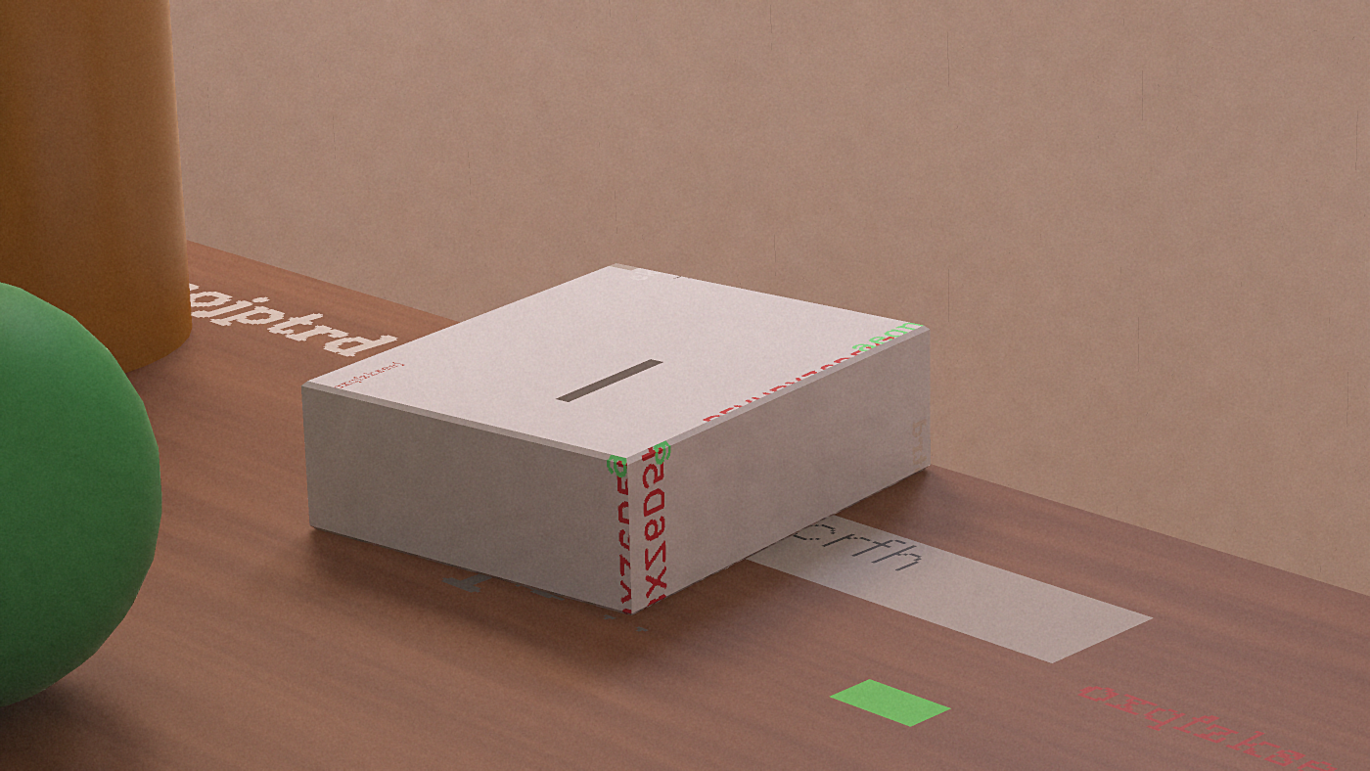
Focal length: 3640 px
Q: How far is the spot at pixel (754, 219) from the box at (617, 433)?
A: about 453 millimetres
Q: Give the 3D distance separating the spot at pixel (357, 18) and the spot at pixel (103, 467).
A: about 627 millimetres
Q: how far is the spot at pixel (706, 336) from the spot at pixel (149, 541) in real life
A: about 128 millimetres
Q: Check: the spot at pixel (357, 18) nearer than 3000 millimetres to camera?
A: yes
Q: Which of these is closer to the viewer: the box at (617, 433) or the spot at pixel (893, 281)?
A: the box at (617, 433)
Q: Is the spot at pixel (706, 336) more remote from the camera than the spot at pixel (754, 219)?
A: no
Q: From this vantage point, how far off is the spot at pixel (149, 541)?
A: about 546 millimetres
